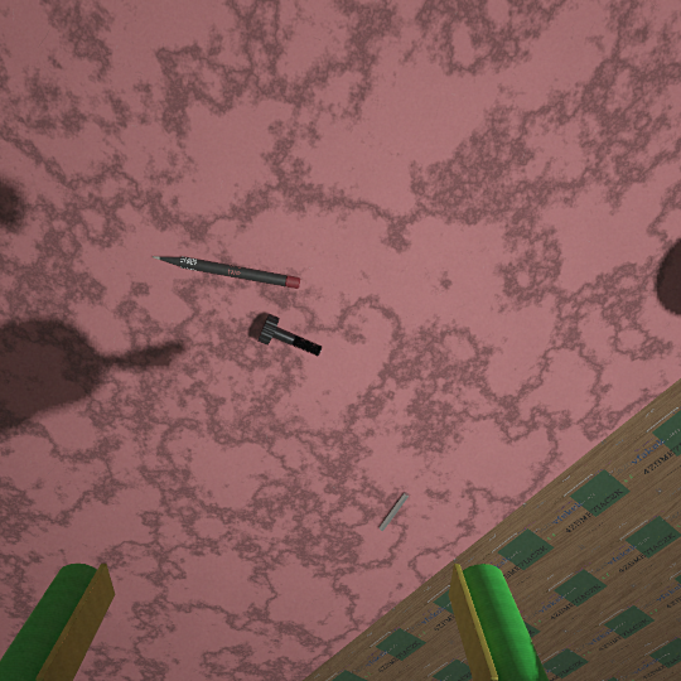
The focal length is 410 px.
Left/right offset of the pen seen at (232, 271) with respect to the end effector? Tell me briefly. -> 0.059 m left, roughly.
how much do we shift the wrist sideways to center the fingers on the driver bit seen at (394, 511)
Tell me briefly. -> Probably 0.080 m right.
Next target point (323, 59): what gripper-frame move gets the fingertips there? Answer in a sentence. -> Travel 0.010 m right, 0.157 m up and 0.250 m forward.
From the hand camera, give the pen seen at (232, 271)'s vertical offset from the gripper centerline. Answer in a sentence. -> That's 0.019 m up, gripper frame.
Moving forward 0.3 m along where it's aimed, does the hand stay short of the driver bit seen at (394, 511)? -> no
